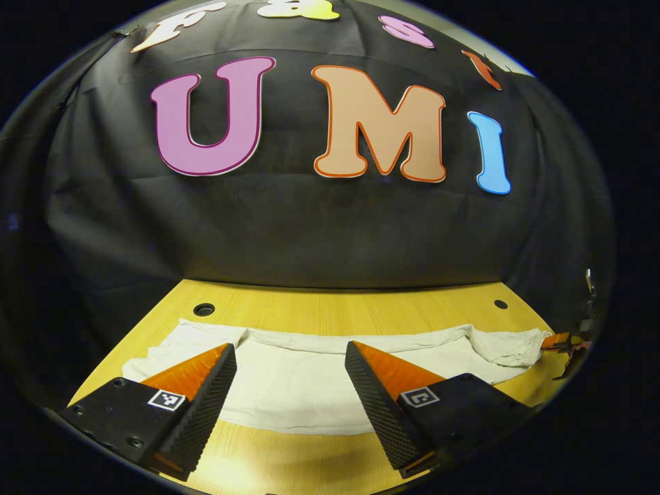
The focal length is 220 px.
What's the z-distance of the yellow wooden table at [331, 313] from the camera (m)?
0.494 m
Where along the depth axis is pixel [412, 400], counting from the camera (m)?
0.068 m
Depth to pixel [271, 161], please. Measure in m.
0.402 m
what depth is pixel [254, 174] at
Measure in m.
0.412 m
So how far away from us is pixel [235, 413] in this picture (m)?
0.206 m
